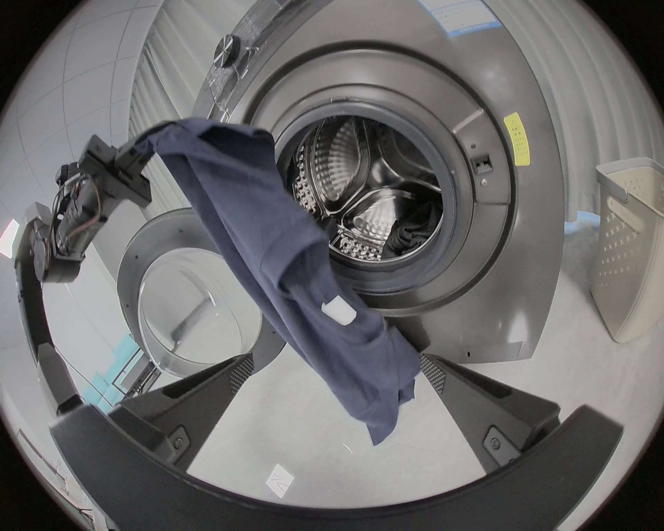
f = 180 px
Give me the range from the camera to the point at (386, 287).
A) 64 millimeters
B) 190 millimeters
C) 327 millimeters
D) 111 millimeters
C
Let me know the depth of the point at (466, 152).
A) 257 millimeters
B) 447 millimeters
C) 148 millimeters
C
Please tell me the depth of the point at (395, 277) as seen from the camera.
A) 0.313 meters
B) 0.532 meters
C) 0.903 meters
A
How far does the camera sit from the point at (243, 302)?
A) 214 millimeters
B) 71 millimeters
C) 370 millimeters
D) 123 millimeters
C
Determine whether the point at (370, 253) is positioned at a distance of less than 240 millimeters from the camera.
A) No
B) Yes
A
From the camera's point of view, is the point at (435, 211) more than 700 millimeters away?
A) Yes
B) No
B
